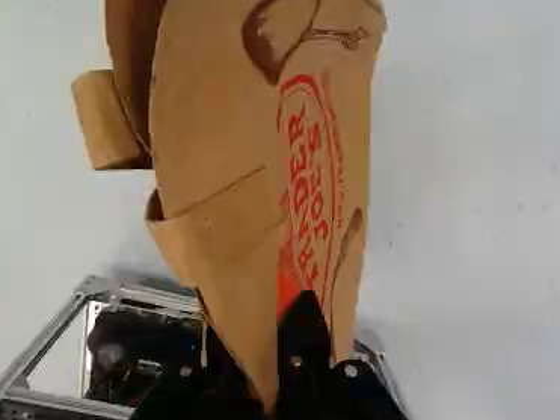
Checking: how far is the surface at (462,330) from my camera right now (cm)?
It's about 76.5 cm away.
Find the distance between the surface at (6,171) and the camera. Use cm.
I'd say 62.3 cm.
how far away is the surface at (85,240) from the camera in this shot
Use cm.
Its depth is about 67.3 cm.
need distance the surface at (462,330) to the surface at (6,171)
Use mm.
Somewhere around 940 mm.
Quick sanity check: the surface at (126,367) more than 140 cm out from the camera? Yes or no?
no
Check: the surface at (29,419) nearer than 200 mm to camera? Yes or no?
no
